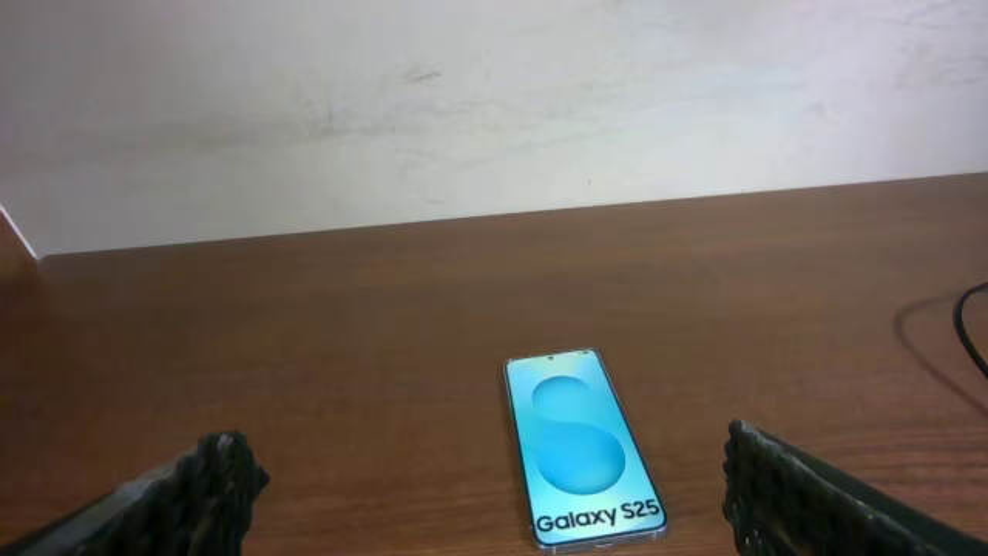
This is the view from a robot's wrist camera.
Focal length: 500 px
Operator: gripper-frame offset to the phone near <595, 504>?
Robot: Move the gripper 5.4cm to the right, 15.2cm down and 11.5cm forward.
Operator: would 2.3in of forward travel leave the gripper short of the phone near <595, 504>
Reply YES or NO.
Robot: YES
